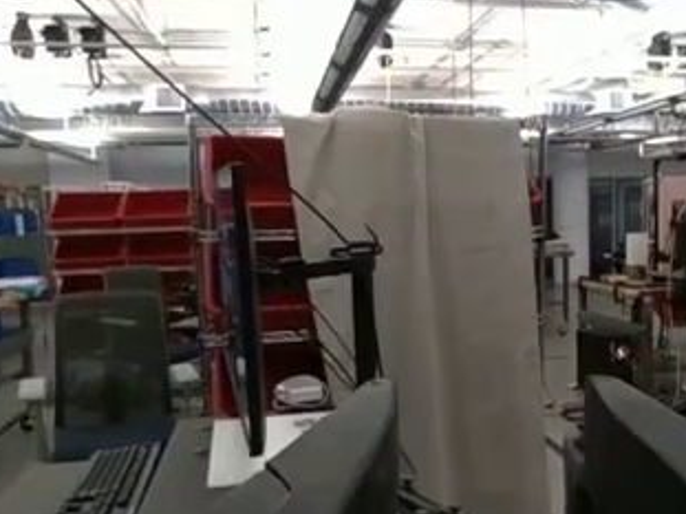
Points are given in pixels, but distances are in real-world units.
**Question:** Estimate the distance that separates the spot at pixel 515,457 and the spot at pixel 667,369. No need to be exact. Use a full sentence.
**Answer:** The distance from the spot at pixel 515,457 to the spot at pixel 667,369 is 3.1 m.

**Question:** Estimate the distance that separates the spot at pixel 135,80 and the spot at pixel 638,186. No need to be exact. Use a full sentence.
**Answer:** The distance from the spot at pixel 135,80 to the spot at pixel 638,186 is 4.0 m.

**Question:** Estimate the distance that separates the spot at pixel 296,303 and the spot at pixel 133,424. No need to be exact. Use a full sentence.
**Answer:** The distance from the spot at pixel 296,303 to the spot at pixel 133,424 is 1.5 m.

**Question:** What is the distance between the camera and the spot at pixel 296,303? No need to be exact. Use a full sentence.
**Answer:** The spot at pixel 296,303 appears at a camera distance of 2.3 m.

